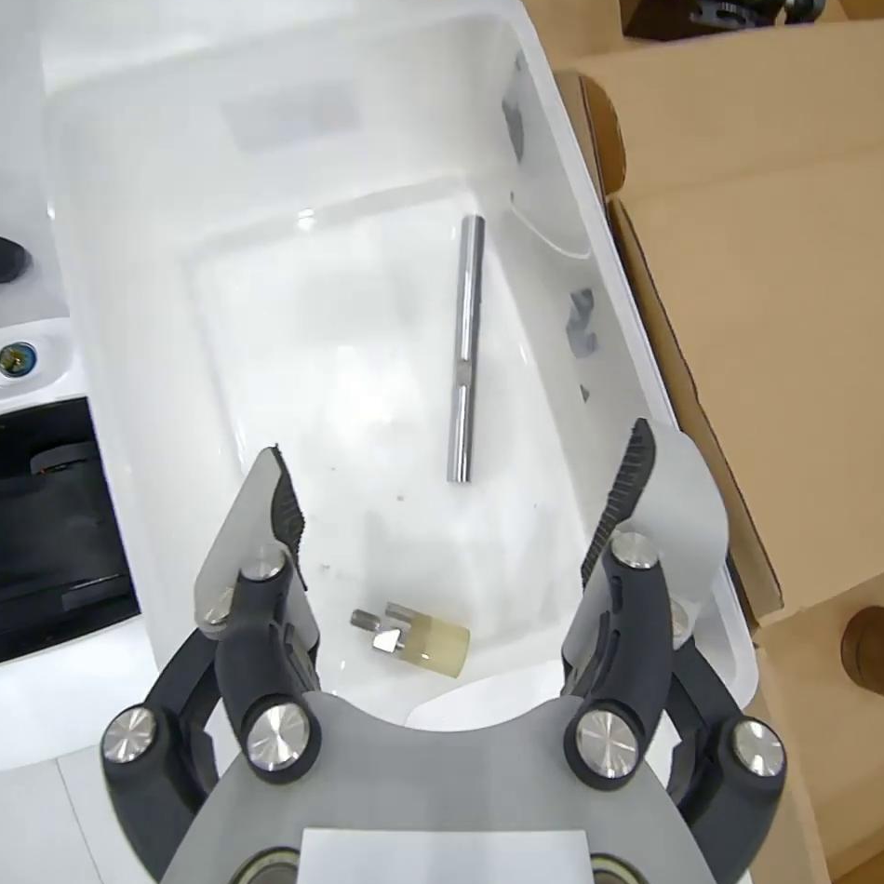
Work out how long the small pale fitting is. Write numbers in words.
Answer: sixty-one millimetres
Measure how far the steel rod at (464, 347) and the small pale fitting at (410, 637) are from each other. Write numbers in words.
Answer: one hundred fifty-two millimetres
